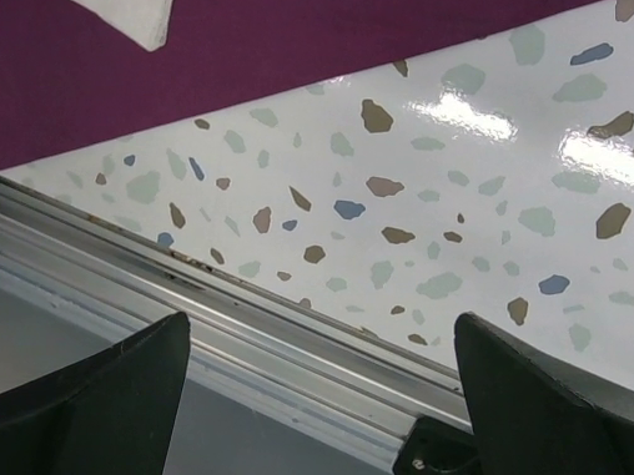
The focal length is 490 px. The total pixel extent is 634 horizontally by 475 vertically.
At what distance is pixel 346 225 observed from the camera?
29.6cm

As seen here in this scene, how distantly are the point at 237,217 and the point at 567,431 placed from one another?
0.266 metres

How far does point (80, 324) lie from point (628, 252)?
0.429 m

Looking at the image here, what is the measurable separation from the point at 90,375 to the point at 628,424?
89 millimetres

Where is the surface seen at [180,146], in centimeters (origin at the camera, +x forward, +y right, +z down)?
(31.2, -8.6, -5.7)

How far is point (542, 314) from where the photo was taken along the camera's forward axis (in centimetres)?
27.6

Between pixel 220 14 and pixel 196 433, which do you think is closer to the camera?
pixel 220 14

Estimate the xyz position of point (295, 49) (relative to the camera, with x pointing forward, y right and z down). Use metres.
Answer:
(0.254, -0.011, -0.095)

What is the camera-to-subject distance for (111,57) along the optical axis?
296 mm

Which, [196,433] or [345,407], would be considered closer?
[345,407]

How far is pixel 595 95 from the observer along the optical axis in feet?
0.710

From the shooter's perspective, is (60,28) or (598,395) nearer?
(598,395)

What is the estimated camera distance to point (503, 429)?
106 mm

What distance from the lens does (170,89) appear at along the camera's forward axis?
0.291 metres

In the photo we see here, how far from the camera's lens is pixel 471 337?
132mm

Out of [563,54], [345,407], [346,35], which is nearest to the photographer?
[563,54]

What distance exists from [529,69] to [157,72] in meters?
0.200

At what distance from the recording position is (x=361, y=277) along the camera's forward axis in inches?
12.19

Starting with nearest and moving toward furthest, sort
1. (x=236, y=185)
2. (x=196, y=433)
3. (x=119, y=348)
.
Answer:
(x=119, y=348) → (x=236, y=185) → (x=196, y=433)

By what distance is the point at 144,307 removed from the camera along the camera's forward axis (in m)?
0.401

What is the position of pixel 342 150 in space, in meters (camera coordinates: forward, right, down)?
(0.273, 0.014, -0.048)

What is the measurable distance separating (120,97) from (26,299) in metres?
0.256

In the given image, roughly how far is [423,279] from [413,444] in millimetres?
138
